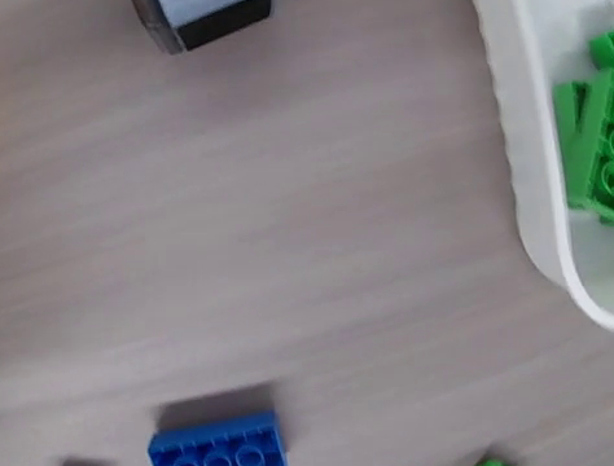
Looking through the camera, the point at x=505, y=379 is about 27.0 centimeters away.
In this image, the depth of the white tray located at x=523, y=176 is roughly 22.6 centimeters.
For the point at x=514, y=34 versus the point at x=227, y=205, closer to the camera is the point at x=514, y=34.
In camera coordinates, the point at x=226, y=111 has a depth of 24.5 centimeters.
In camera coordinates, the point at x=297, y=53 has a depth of 24.4 centimeters.
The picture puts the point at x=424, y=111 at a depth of 25.2 centimeters.
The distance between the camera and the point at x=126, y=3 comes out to 23.5 centimeters.
